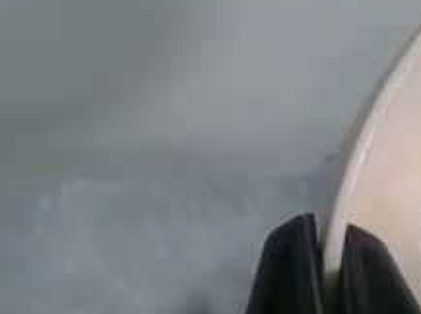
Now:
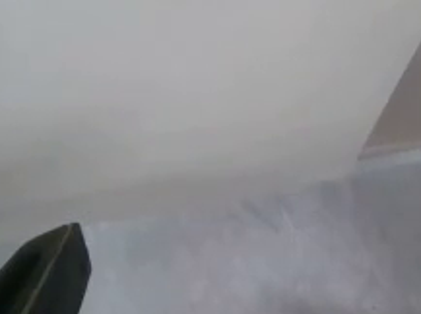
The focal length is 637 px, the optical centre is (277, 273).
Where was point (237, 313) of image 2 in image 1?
[194, 280]
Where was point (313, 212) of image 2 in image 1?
[272, 200]
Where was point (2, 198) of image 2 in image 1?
[20, 142]
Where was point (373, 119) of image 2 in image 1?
[352, 126]
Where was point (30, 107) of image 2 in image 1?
[95, 68]
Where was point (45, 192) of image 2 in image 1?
[59, 143]
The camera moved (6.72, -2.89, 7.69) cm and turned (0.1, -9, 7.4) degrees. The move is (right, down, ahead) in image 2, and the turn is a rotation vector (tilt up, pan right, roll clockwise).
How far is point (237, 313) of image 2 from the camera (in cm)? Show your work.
Match in image 1: (194, 280)
Lens distortion: small
Without the rotation = (194, 280) rotated by (-0.1, 9, -7.4) degrees = (296, 285)
Disparity in x = 296 - 237 = 59 px
Pixels from centre = 296 - 277 = 19 px
Depth = (focal length * move right - pixels from centre * move ahead) / disparity = (637 * 6.72 - 19 * 7.69) / 59 = (4280.64 - 146.11) / 59 = 4134.53 / 59 = 70.1 cm
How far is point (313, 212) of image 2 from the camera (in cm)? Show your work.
Match in image 1: (272, 200)
Lens distortion: small
Without the rotation = (272, 200) rotated by (-0.1, 9, -7.4) degrees = (363, 195)
Disparity in x = 363 - 313 = 50 px
Pixels from centre = 363 - 277 = 86 px
Depth = (focal length * move right - pixels from centre * move ahead) / disparity = (637 * 6.72 - 86 * 7.69) / 50 = (4280.64 - 661.34) / 50 = 3619.3 / 50 = 72.4 cm
